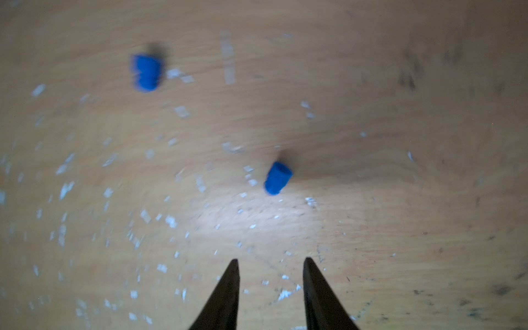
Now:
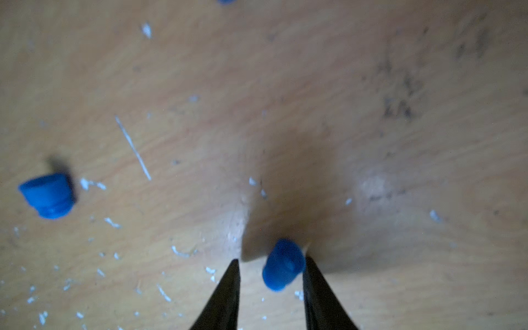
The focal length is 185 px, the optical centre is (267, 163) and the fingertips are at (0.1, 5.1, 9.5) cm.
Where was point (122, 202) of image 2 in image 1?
[198, 96]
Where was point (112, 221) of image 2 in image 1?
[182, 110]
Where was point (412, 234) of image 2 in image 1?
[393, 166]
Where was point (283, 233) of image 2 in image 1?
[313, 148]
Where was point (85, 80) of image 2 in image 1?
out of view
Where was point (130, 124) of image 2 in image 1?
[232, 38]
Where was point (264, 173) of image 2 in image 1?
[316, 101]
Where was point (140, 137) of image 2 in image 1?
[236, 49]
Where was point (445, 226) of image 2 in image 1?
[413, 164]
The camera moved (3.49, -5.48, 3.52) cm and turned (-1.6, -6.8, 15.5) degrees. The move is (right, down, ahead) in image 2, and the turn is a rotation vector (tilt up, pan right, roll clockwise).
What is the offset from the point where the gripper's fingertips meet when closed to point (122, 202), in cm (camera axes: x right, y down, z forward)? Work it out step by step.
Match in image 1: (198, 96)
Lens distortion: small, but non-square pixels can throw off triangulation
Estimated depth ≈ 10.0 cm
Right of the camera = (x − centre x) × depth / focal length = (122 − 267) × 10.0 / 185 = -7.8 cm
Down from the camera = (y − centre y) × depth / focal length = (202 − 163) × 10.0 / 185 = 2.1 cm
Offset = (right, down, depth) − fingertips = (-7.8, 2.1, 10.0) − (0.1, 5.1, 9.5) = (-7.9, -3.0, 0.5) cm
Between the fingers? no
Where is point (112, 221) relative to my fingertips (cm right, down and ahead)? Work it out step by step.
Match in image 1: (182, 110)
Lens distortion: small, but non-square pixels can throw off triangulation
Estimated depth ≈ 10.5 cm
Right of the camera ≈ -8.8 cm
Down from the camera ≈ 3.1 cm
Offset = (right, down, depth) − fingertips = (-8.8, 3.1, 10.5) − (0.1, 5.1, 9.5) = (-8.9, -2.0, 1.0) cm
Between the fingers? no
